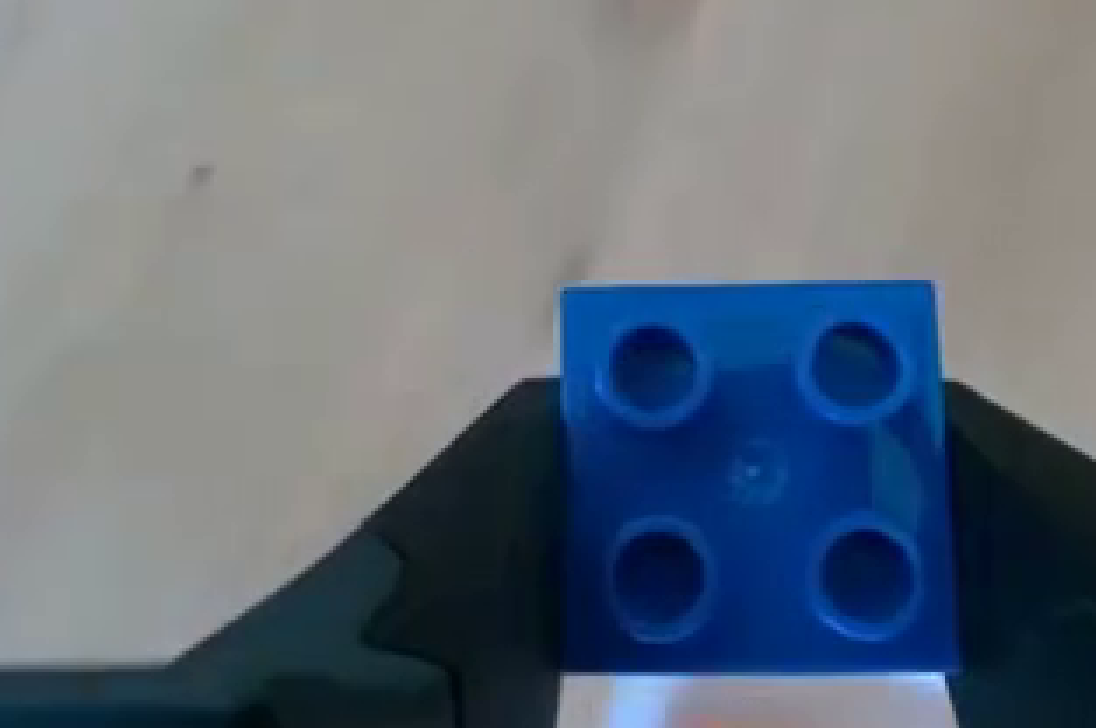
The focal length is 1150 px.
(1) Quick check: width of the small blue studded plastic brick? A rough figure will do.
Solution: 3 centimeters
